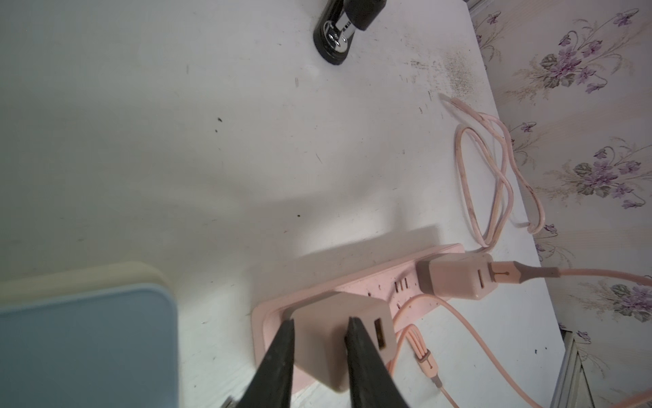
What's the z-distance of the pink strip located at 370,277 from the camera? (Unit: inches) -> 6.9
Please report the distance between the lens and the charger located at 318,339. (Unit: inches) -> 3.7
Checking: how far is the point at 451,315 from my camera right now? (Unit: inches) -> 10.4
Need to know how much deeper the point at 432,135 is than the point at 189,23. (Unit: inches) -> 6.1
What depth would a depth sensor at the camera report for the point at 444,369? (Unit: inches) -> 9.5
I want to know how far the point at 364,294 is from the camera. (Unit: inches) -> 6.6
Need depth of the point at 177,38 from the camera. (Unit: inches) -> 5.7
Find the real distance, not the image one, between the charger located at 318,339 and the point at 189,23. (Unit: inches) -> 7.6
